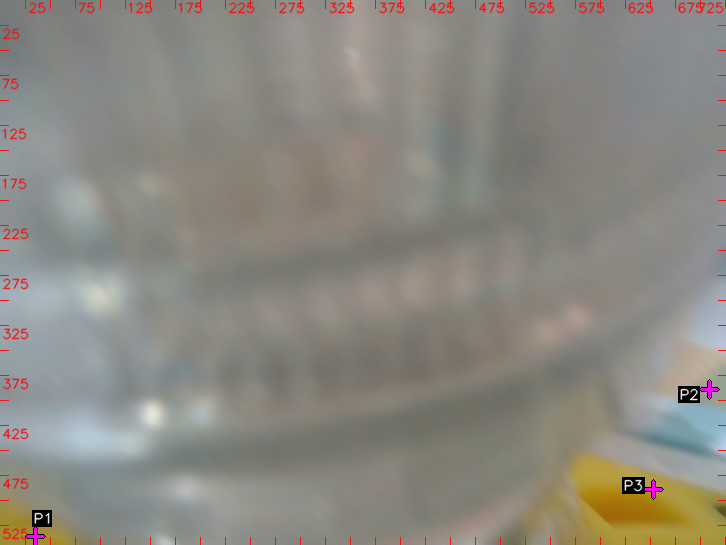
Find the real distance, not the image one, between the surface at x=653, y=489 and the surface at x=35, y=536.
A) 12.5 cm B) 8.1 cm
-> B)
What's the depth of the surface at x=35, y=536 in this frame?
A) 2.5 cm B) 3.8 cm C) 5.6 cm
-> C)
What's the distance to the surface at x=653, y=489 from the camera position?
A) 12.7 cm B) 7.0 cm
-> B)
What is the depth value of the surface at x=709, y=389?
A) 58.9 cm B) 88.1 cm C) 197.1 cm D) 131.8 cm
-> A)
